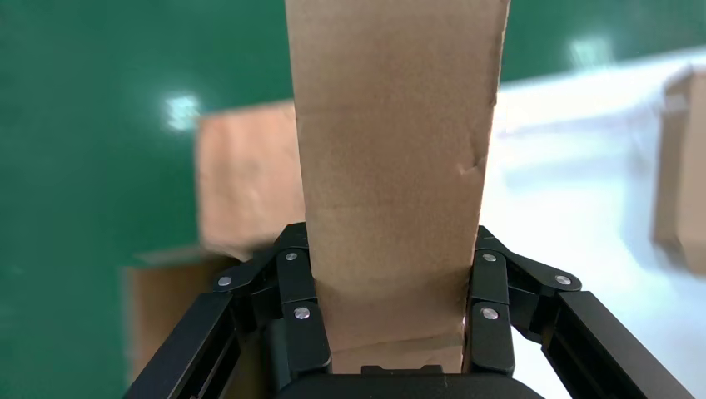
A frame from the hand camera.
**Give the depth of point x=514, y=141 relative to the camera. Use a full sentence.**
The distance from the camera to point x=514, y=141 is 0.552 meters.

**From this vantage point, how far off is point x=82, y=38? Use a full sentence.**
From the viewpoint of this photo, point x=82, y=38 is 0.686 meters away.

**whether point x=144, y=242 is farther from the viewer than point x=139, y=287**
yep

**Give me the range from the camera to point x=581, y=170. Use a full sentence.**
The camera is separated from point x=581, y=170 by 0.533 meters.

